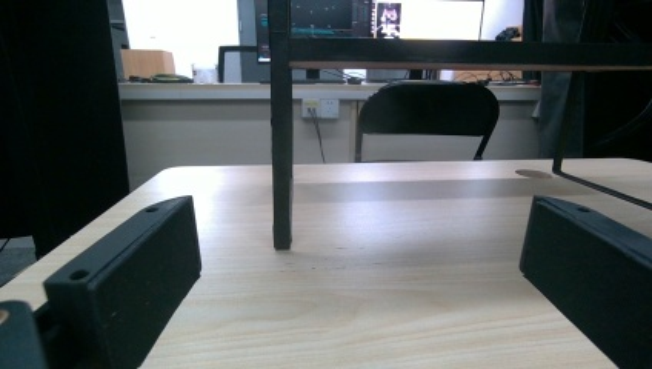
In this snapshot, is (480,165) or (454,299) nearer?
(454,299)

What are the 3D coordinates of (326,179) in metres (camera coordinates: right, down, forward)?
(0.001, -0.008, 0.473)

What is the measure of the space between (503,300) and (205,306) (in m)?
0.195

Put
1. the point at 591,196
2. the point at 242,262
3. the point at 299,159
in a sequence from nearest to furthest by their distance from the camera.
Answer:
1. the point at 242,262
2. the point at 591,196
3. the point at 299,159

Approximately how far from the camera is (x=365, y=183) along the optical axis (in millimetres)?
455

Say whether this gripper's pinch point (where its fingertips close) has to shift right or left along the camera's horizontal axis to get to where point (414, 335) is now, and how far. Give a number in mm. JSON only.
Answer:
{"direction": "right", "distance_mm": 41}

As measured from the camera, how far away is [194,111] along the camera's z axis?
4.758ft

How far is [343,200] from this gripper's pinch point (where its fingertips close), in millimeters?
281

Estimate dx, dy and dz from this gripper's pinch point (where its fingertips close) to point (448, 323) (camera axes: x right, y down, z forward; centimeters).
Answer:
(6.4, 7.6, 8.6)

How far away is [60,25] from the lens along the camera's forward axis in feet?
3.466

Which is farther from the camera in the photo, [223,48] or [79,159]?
[223,48]

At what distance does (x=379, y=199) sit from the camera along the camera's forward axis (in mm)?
401

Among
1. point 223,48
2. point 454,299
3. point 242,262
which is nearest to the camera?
point 454,299

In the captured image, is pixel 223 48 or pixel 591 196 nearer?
pixel 591 196

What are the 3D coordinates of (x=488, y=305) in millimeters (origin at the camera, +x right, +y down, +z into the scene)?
(105, 77, 214)

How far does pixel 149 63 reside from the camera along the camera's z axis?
3314mm

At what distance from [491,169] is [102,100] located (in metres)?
1.206

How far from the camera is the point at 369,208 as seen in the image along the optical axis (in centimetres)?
37.3

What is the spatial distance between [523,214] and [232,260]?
299 millimetres

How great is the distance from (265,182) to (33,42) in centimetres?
112.1

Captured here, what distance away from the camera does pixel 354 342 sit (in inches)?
7.37

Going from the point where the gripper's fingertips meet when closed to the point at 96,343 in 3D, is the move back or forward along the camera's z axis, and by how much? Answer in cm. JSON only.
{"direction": "back", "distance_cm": 5.6}

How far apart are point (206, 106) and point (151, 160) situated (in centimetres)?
35.1

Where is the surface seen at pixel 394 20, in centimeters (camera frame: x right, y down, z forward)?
(35.7, -85.4, 173.0)

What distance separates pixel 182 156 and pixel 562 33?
64.23 inches

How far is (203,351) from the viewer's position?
0.597 feet

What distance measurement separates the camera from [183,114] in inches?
57.04
